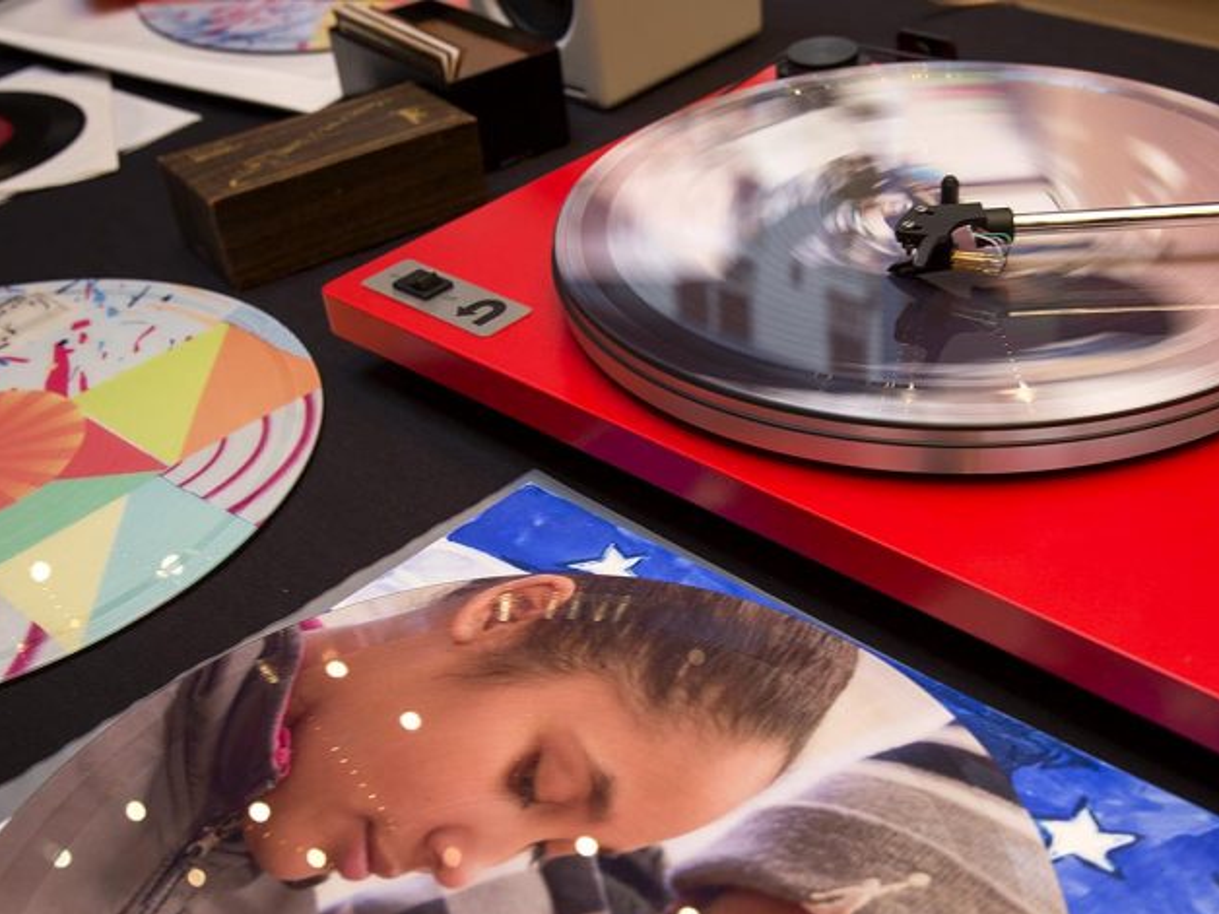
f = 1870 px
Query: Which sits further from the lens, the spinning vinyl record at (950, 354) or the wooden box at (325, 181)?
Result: The farther one is the wooden box.
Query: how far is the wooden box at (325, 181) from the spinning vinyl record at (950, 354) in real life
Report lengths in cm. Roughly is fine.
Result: They're about 34cm apart.
